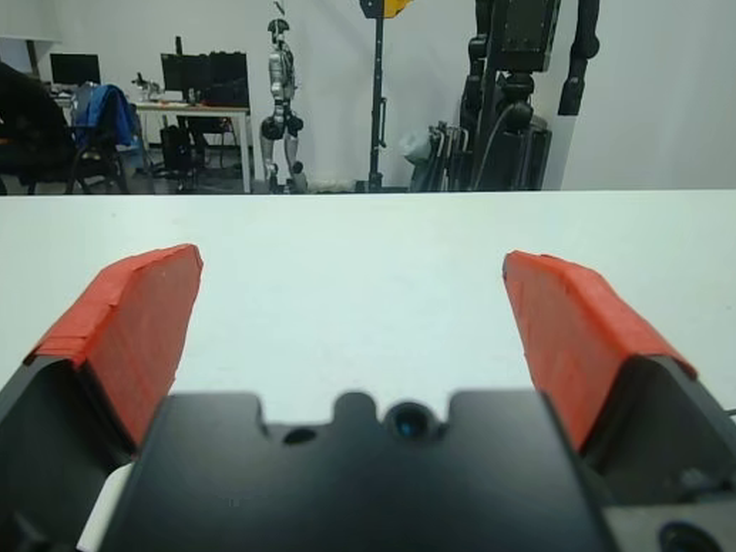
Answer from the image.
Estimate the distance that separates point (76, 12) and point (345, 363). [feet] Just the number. 14.0
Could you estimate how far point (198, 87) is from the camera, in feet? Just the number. 9.4
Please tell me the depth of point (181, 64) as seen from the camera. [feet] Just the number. 9.5
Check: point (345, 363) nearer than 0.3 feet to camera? No
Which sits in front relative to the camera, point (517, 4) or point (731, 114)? point (517, 4)
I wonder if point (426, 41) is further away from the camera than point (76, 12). No
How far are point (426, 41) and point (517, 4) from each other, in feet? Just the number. 3.2
